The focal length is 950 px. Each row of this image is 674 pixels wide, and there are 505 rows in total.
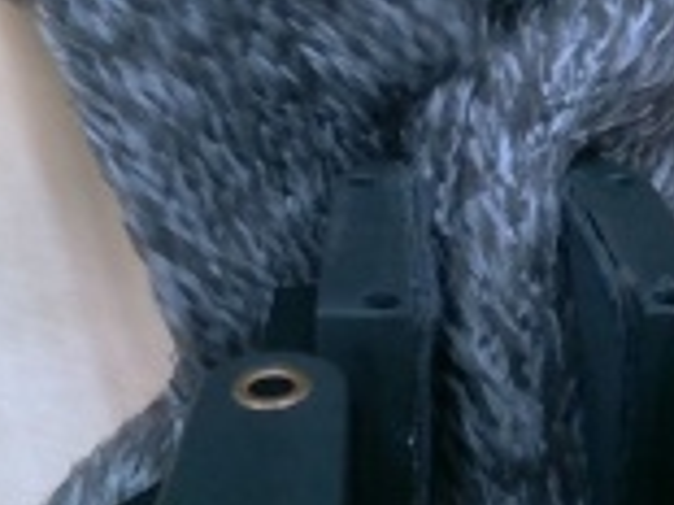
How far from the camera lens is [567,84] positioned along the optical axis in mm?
96

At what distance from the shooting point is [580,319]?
0.286 feet

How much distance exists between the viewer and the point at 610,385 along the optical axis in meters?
0.078

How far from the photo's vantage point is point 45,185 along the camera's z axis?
0.664ft

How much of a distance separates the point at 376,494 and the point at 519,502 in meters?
0.016

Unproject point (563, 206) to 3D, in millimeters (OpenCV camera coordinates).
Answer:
(23, -5, 93)

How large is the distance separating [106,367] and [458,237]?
0.109m

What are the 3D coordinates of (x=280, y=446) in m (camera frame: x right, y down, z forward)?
(-0.004, 0.013, 0.065)

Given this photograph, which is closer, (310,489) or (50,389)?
(310,489)

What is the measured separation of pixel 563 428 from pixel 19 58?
0.171 meters

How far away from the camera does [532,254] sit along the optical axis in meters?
0.091

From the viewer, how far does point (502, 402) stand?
0.087m

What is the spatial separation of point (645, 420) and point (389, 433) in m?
0.021

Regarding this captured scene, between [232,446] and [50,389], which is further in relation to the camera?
[50,389]

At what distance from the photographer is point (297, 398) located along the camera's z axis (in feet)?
0.227

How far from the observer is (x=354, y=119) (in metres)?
0.101
